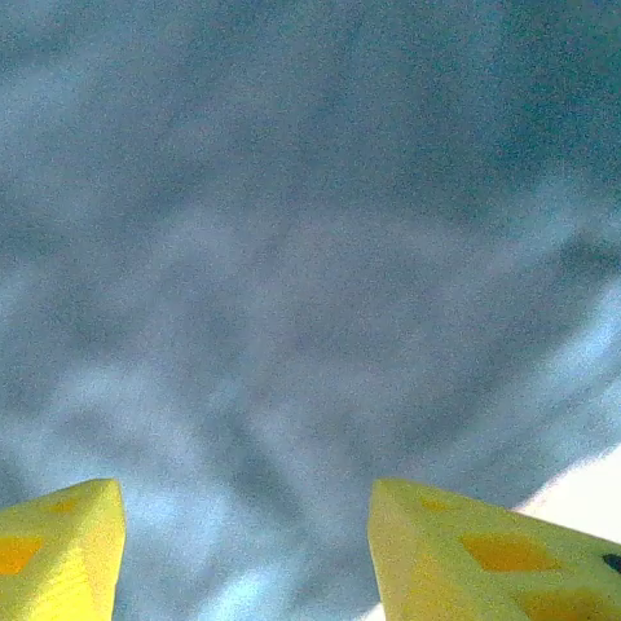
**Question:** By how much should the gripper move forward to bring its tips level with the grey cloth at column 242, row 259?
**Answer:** 13.2 centimeters.

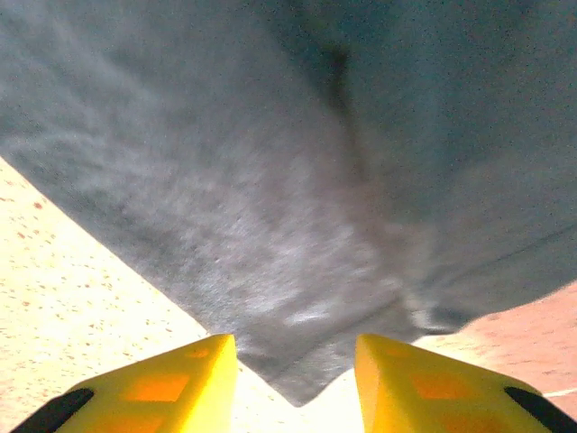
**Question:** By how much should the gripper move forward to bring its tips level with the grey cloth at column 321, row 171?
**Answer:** 5.7 centimeters.

